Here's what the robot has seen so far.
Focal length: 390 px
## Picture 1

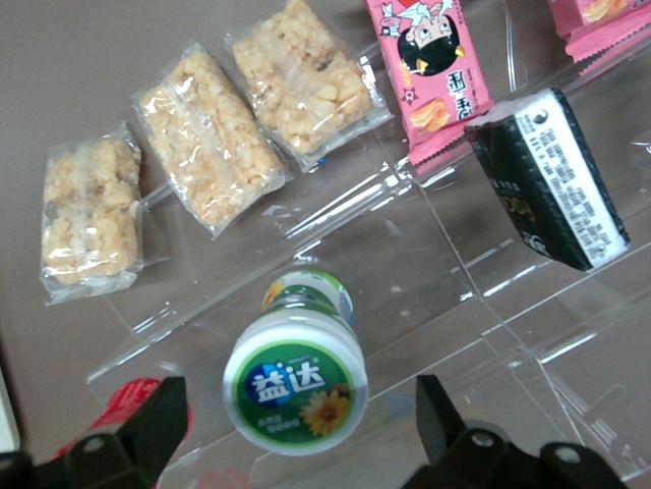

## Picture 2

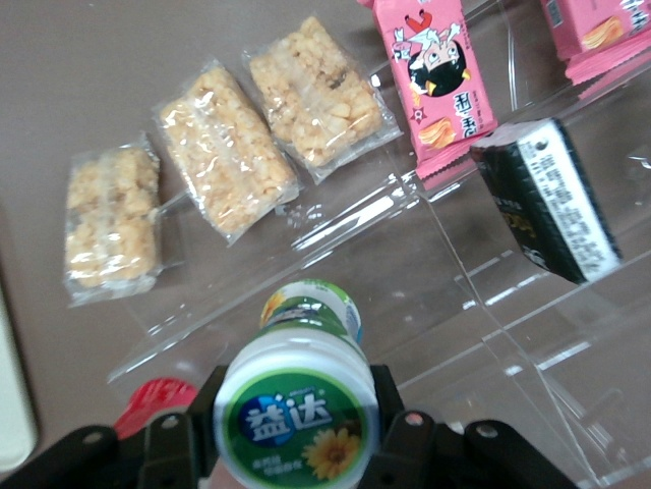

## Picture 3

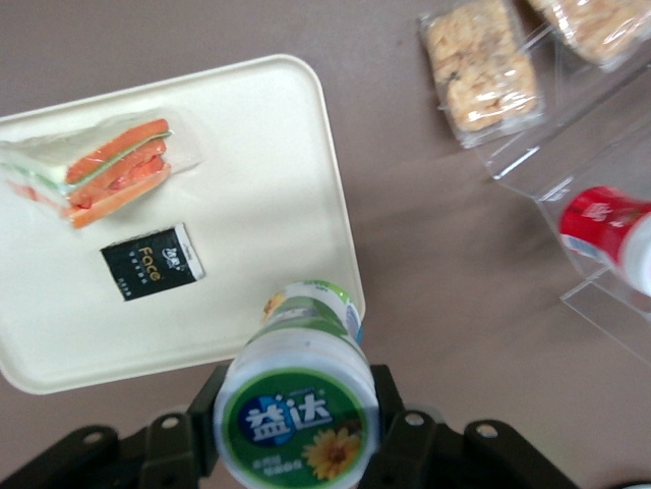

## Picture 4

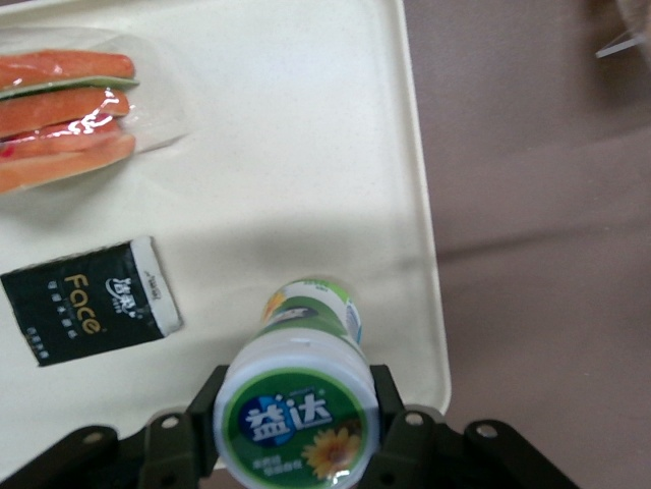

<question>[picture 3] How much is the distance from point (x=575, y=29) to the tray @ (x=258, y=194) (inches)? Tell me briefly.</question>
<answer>approx 11.2 in</answer>
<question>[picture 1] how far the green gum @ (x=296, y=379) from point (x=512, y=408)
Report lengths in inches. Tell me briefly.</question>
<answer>My estimate is 10.4 in.</answer>
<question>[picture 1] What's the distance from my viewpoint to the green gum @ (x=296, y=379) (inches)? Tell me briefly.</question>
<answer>Around 5.7 in.</answer>
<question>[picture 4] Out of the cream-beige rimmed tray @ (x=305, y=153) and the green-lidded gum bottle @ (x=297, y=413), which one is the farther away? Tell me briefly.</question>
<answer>The cream-beige rimmed tray is further.</answer>
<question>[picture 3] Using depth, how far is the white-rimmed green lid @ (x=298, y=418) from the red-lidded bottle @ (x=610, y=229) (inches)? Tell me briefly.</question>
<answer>Straight line: 8.7 in.</answer>
